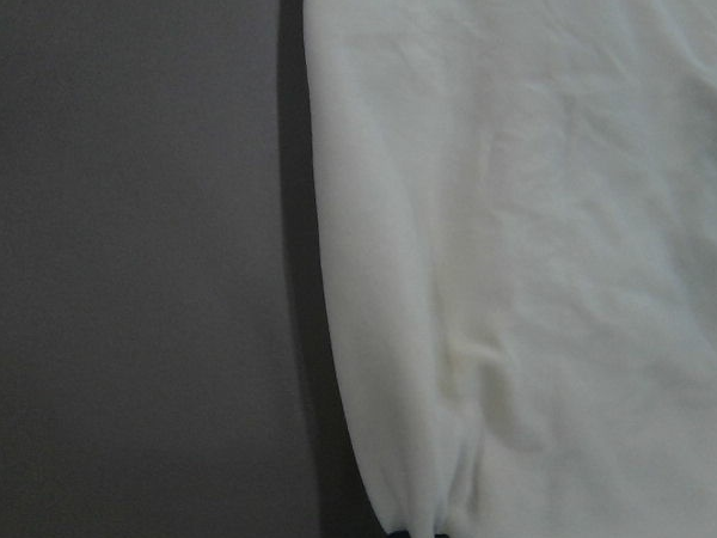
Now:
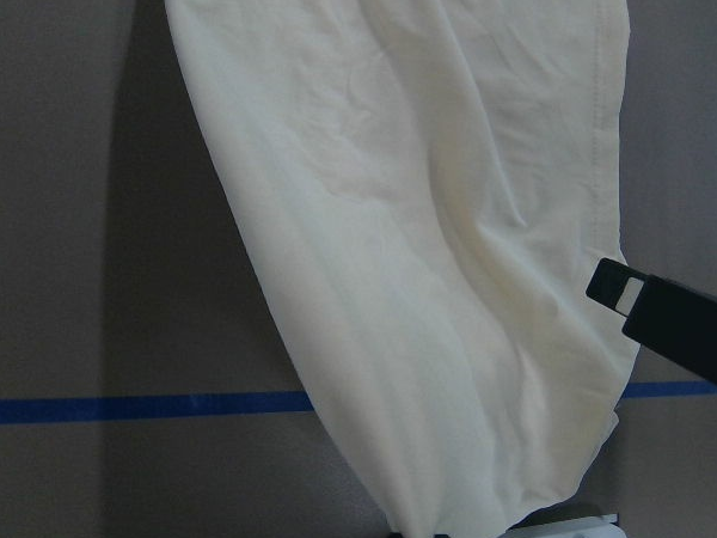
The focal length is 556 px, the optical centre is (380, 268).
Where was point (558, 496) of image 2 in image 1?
out of view
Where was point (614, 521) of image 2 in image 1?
out of view
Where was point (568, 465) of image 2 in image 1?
out of view
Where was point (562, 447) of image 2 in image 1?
out of view
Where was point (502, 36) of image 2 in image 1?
out of view
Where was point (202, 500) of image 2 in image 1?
out of view
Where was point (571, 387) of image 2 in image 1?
out of view
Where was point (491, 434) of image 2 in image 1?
out of view
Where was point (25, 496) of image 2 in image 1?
out of view
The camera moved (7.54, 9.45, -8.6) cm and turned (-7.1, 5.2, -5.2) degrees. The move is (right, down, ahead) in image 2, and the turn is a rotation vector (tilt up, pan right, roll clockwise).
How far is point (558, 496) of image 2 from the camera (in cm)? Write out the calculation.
Match in image 1: out of view, so can't triangulate
Depth by eye ≈ 29.4 cm
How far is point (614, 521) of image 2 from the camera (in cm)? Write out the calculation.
Match in image 1: out of view, so can't triangulate
Depth by eye ≈ 36.0 cm
